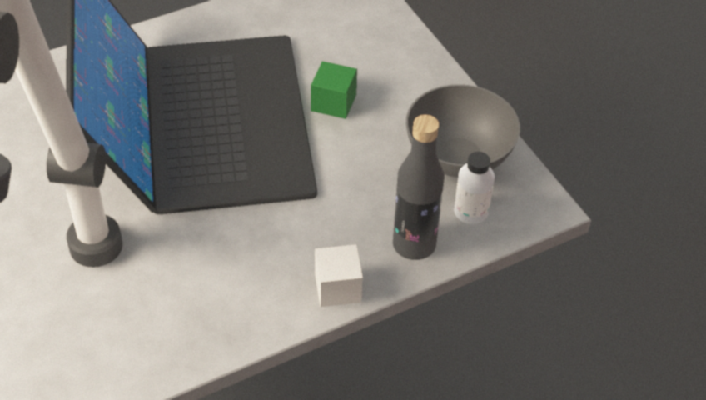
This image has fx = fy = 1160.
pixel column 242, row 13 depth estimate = 188 cm
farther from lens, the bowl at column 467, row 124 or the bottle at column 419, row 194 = The bowl
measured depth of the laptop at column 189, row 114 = 171 cm
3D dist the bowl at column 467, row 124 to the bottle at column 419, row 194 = 29 cm
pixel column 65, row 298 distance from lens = 151 cm
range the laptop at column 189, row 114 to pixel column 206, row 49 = 14 cm
